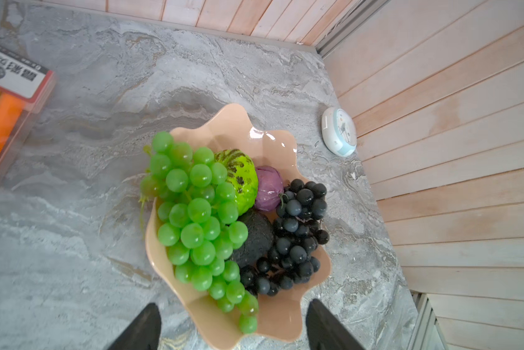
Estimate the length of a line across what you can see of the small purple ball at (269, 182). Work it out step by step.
Real size ≈ 5.5 cm
Endpoints: (268, 211), (270, 166)
Apparent size = √((270 - 268)² + (211 - 166)²) = 45 px
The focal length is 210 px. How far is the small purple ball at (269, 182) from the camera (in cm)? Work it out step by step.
Distance = focal length · real size / apparent size = 210 · 5.5 / 45 = 25.7 cm
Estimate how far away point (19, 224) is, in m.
0.176
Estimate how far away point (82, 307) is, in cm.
18.7
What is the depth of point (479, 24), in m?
0.413
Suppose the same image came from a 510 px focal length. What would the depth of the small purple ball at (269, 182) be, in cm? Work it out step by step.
Distance = focal length · real size / apparent size = 510 · 5.5 / 45 = 62.3 cm
